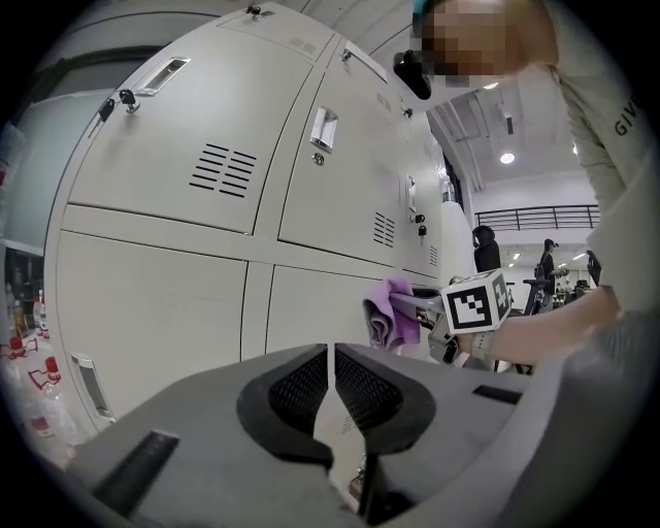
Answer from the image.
The spot at pixel column 386, row 285 is less than 70 centimeters from camera, true? Answer yes or no. -> Yes.
Which is farther from the spot the photo was taken from, the spot at pixel column 325, row 324 or the spot at pixel column 255, row 322? -> spot at pixel column 325, row 324
Quick one: depth of the spot at pixel column 371, row 211 in cm? Just the number. -> 28.7
How far back from the spot at pixel column 427, row 374 is the spot at pixel column 268, row 144 along the optical axis in cm? Just the number. -> 11.4
What is the distance between the camera and the spot at pixel column 244, row 154 in cm? Just the number. -> 15.8
How far do you reckon the spot at pixel column 255, row 322 is from the spot at pixel column 244, row 154 in cm? Just the number. -> 21.1
